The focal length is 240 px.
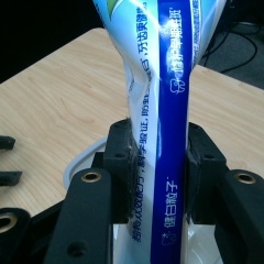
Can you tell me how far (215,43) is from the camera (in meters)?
1.671

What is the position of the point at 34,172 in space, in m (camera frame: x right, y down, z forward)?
(-0.146, 0.060, 0.361)

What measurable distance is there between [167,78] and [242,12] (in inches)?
81.17

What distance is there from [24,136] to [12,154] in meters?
0.036

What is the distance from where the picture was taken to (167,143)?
83mm

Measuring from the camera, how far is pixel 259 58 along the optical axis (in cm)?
151.7

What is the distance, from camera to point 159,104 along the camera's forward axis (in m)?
0.082

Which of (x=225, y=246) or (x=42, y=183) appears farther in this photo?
(x=42, y=183)

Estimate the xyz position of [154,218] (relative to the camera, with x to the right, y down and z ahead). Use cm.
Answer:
(0.8, 3.1, 8.5)

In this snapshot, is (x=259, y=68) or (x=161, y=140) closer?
(x=161, y=140)

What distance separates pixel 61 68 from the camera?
20.45 inches

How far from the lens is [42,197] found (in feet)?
1.094

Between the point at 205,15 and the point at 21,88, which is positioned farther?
the point at 21,88

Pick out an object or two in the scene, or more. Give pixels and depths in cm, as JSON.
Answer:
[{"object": "tube", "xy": [165, 104], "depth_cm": 8.1}]

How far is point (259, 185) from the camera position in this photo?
0.070 metres

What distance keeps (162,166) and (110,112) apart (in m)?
0.342

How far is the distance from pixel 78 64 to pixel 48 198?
30.7 centimetres

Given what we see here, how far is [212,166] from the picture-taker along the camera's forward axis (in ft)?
0.250
